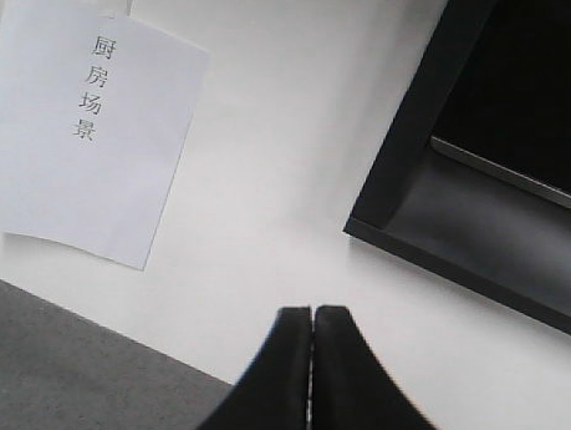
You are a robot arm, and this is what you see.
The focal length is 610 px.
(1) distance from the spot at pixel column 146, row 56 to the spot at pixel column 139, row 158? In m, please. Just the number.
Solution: 0.119
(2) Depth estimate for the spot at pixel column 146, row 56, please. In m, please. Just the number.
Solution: 0.665
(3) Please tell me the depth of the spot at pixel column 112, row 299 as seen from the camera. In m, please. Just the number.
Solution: 0.814
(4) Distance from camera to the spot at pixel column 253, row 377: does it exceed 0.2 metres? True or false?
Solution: false
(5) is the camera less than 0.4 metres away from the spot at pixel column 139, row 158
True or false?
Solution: false
